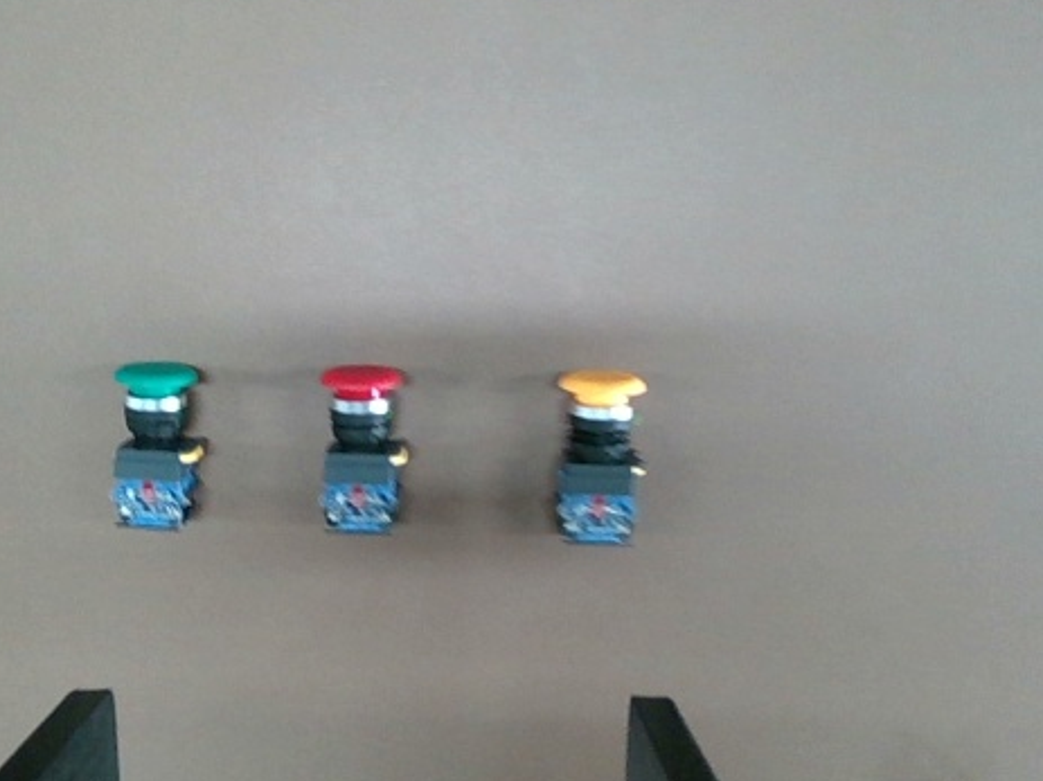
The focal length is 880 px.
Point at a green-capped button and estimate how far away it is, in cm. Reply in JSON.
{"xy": [145, 376], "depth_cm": 41.2}
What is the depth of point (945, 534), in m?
0.438
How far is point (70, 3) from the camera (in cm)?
41.1
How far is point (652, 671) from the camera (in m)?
0.457
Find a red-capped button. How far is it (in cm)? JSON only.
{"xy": [354, 381], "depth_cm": 40.7}
